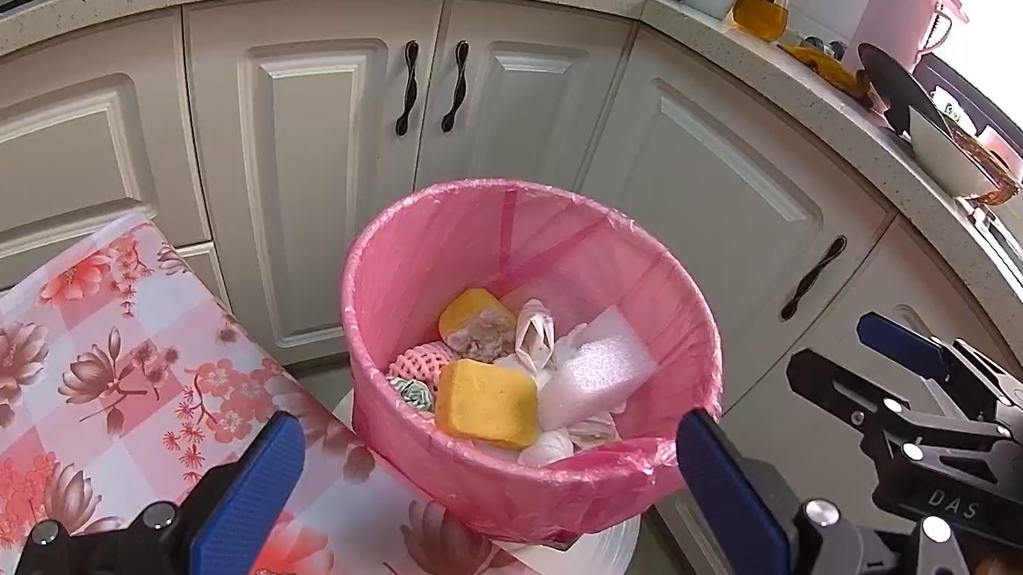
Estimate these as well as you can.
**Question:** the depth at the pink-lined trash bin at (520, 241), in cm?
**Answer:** 39.0

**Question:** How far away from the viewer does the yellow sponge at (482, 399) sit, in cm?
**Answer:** 29.1

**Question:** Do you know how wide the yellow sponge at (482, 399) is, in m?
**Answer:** 0.047

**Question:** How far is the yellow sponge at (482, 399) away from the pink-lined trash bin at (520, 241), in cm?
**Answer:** 15.0

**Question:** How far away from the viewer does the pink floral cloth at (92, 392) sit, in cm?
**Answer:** 22.6

